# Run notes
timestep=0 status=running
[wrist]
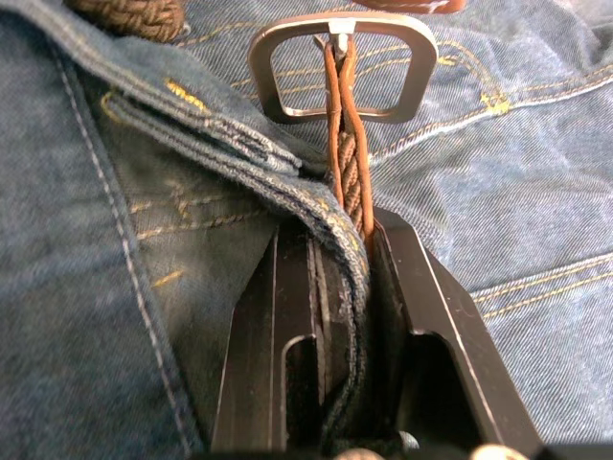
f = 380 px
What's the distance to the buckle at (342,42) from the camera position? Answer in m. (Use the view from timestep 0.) 0.086 m.
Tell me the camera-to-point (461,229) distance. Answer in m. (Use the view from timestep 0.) 0.129 m.
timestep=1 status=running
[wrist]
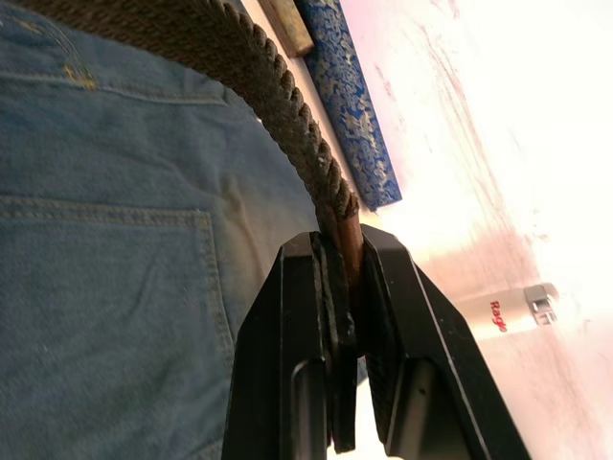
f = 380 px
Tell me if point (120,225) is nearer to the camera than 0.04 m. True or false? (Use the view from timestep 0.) False.
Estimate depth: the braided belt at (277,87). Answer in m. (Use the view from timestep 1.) 0.083 m.
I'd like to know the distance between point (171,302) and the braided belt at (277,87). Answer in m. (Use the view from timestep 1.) 0.192 m.
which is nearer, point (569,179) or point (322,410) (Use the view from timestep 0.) Point (322,410).
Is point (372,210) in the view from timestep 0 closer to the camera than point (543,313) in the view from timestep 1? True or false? True.
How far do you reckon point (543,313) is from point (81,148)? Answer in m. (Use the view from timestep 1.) 0.597 m.
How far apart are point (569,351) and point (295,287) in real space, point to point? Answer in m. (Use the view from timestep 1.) 0.722 m.
